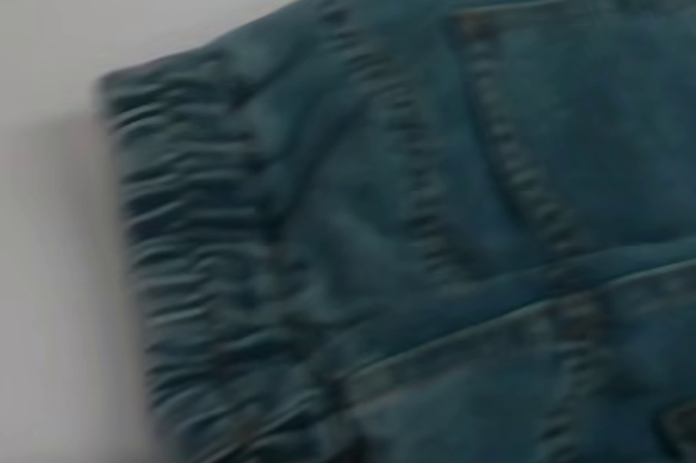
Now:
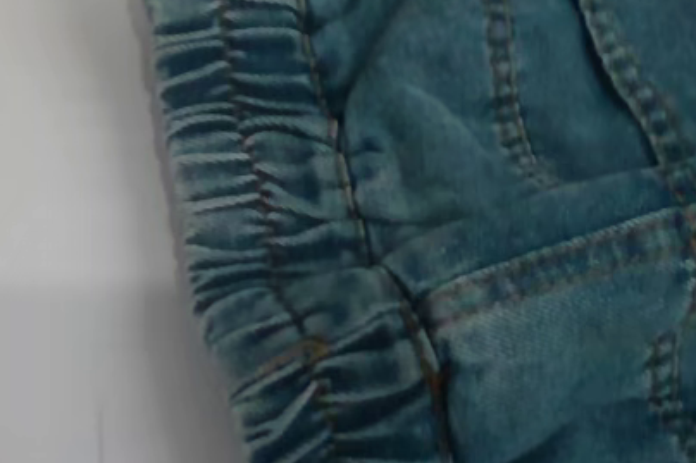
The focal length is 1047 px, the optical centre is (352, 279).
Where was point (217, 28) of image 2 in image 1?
[173, 174]
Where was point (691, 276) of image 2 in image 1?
[569, 356]
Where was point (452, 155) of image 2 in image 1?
[373, 268]
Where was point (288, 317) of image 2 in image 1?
[227, 408]
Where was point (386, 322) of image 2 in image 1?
[307, 407]
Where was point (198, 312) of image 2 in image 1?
[154, 409]
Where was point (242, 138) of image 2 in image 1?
[193, 263]
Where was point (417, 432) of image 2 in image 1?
out of view
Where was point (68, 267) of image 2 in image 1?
[50, 378]
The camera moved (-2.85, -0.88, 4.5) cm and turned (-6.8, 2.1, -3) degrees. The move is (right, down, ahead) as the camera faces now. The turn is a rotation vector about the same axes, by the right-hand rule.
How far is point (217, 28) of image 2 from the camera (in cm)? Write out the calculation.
Same point in image 1: (173, 174)
Lens distortion: small
With the camera's turn undone = (173, 174) rotated by (6.8, -2.1, 3) degrees = (138, 35)
Shift in x = 138 − 217 = -79 px
Pixels from centre = 138 − 352 = -214 px
Depth = (focal length × move right − pixels from centre × move ahead) / shift = (1047 × (-2.85) − (-214) × 4.5) / (-79) = (-2983.95 − (-963)) / (-79) = -2020.95 / (-79) = 25.6 cm
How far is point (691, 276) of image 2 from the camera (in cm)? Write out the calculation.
Same point in image 1: (569, 356)
Lens distortion: small
With the camera's turn undone = (569, 356) rotated by (6.8, -2.1, 3) degrees = (528, 242)
Shift in x = 528 − 691 = -163 px
Pixels from centre = 528 − 352 = 176 px
Depth = (focal length × move right − pixels from centre × move ahead) / shift = (1047 × (-2.85) − 176 × 4.5) / (-163) = (-2983.95 − 792) / (-163) = -3775.95 / (-163) = 23.2 cm
